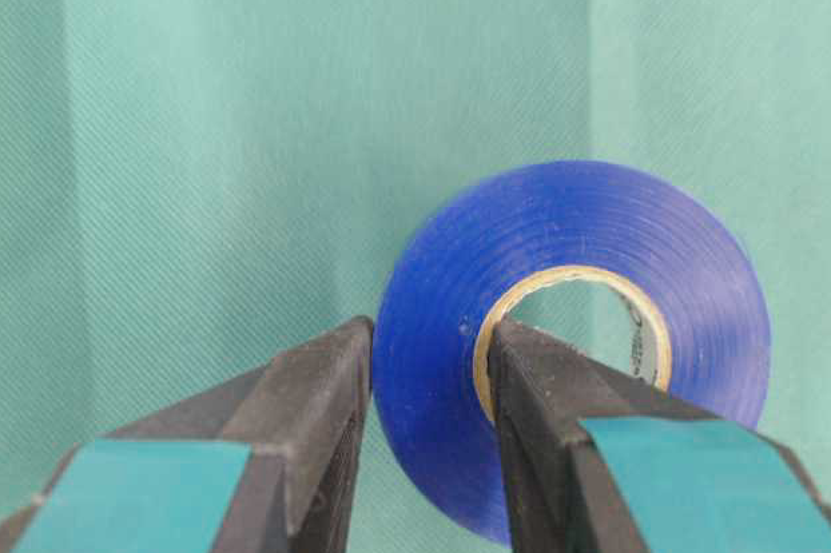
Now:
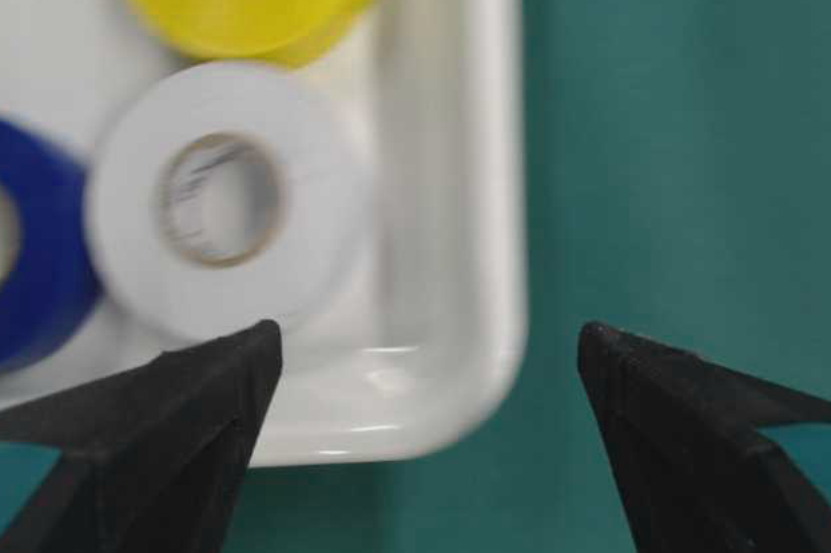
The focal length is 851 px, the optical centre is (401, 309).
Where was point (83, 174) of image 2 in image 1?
out of view
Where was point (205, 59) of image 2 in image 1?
out of view
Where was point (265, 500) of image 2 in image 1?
out of view
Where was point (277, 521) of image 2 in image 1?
out of view
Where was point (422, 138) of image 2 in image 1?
out of view
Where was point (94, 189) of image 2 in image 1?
out of view
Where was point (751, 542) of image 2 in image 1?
on the gripper
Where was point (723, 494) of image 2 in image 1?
on the gripper
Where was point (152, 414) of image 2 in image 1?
on the gripper
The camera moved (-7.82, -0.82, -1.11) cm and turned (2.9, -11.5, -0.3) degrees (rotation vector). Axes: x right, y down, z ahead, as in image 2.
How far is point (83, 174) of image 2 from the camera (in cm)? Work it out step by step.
Same point in image 1: out of view, so can't triangulate
Estimated depth ≈ 24.8 cm
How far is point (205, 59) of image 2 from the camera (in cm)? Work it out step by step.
Same point in image 1: out of view, so can't triangulate
Estimated depth ≈ 23.7 cm
